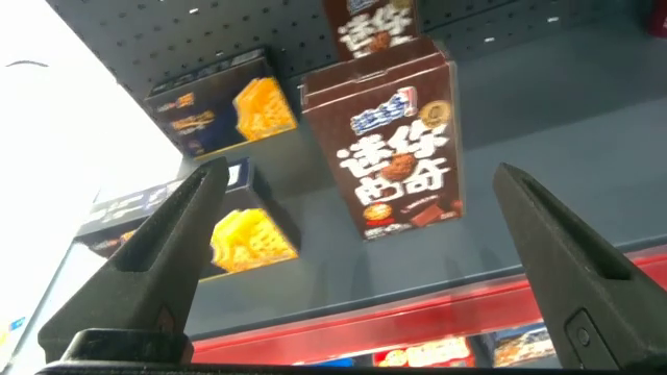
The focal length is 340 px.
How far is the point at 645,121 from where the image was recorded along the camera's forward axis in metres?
0.313

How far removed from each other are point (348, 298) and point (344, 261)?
0.116 ft

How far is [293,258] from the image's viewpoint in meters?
0.329

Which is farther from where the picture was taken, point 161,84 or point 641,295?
point 161,84

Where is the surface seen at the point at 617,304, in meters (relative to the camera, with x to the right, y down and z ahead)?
(0.059, 0.025, 0.070)

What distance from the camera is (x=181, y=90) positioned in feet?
1.358

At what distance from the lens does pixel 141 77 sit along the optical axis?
0.440 m

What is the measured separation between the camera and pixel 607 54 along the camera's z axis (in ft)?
1.248

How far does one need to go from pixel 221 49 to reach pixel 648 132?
45.3cm

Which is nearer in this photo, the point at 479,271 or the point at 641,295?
the point at 641,295

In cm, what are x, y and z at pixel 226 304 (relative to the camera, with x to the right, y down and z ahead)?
(-10.1, 11.0, 31.9)

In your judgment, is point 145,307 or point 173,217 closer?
point 145,307

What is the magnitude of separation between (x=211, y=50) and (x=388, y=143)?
303mm

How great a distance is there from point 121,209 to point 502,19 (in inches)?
18.32

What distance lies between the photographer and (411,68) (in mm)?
201

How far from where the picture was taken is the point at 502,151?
0.339 m

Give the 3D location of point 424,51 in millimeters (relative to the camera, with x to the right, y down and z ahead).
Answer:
(55, -83, 208)

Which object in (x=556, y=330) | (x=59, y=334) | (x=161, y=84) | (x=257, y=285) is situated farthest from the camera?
(x=161, y=84)

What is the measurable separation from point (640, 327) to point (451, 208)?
228 millimetres

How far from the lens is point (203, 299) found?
0.330m

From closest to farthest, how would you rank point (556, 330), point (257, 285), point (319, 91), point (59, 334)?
1. point (59, 334)
2. point (556, 330)
3. point (319, 91)
4. point (257, 285)

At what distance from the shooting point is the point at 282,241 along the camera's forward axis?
306mm

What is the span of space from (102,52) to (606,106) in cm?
56.7
